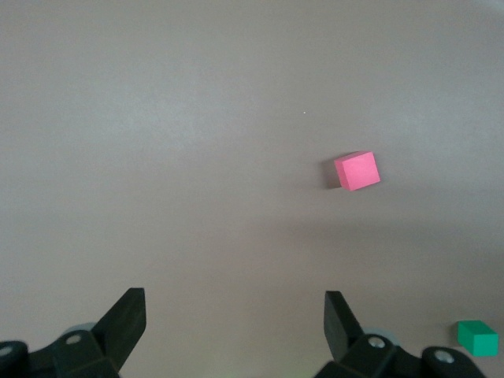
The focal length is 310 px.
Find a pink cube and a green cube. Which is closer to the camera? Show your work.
Pink cube: at (357, 171), depth ~ 57.0 cm
Green cube: at (478, 338), depth ~ 62.9 cm
Comparison: 57.0 < 62.9
Closer to the camera: pink cube
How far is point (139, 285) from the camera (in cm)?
67.5
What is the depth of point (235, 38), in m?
0.595
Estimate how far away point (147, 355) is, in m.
0.701
